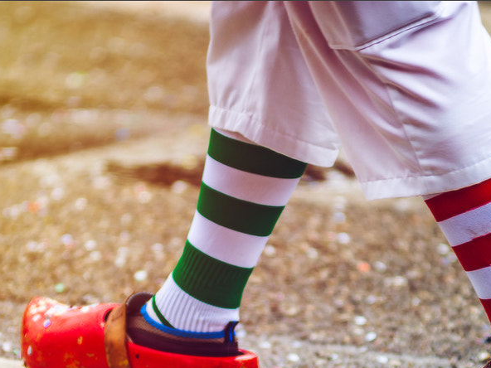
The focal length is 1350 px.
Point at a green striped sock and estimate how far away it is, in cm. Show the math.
Position in the image: (224, 237)
Opposite edges: (180, 334), (264, 147)
Span in pixels = sqrt((264 - 180)^2 + (334 - 147)^2) = 205 px
Physical span: about 22.1 cm
Depth = focal length * physical span / span in pixels = 1350 * 22.1 / 205 = 145.5 cm
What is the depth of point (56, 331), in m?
1.50
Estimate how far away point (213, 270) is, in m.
1.47
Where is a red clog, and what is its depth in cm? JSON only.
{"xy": [126, 361], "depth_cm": 148.1}
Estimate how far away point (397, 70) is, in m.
1.20
